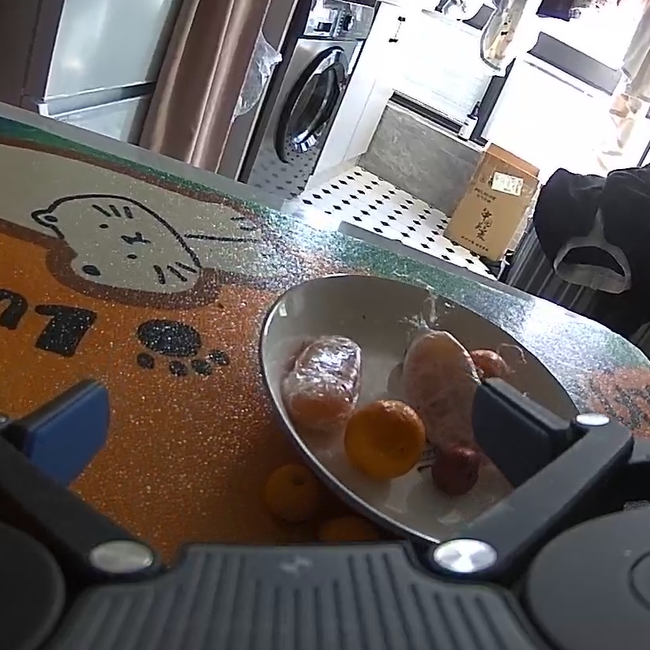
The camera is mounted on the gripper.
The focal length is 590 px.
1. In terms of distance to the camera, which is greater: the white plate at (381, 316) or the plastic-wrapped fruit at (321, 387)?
white plate
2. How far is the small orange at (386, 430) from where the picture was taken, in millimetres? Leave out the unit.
263
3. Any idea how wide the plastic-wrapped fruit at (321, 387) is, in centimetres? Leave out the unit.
3.9
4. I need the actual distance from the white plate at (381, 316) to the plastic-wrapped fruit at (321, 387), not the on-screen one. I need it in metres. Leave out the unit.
0.110
